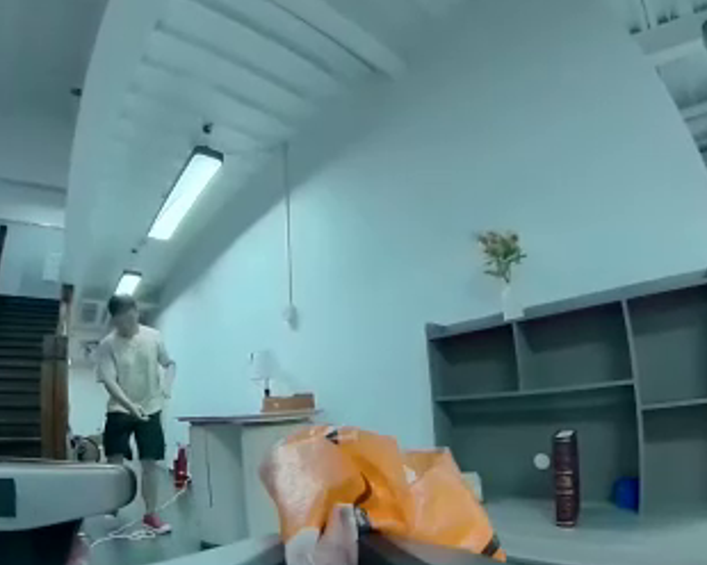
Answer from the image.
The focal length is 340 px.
Pixel (x=90, y=258) and pixel (x=473, y=427) differ in depth, and the closer of them is pixel (x=473, y=427).
Pixel (x=553, y=397) and pixel (x=119, y=242) differ in depth, and the closer of them is pixel (x=553, y=397).
Pixel (x=336, y=365) and pixel (x=439, y=265) differ in depth, and the closer of them is pixel (x=439, y=265).
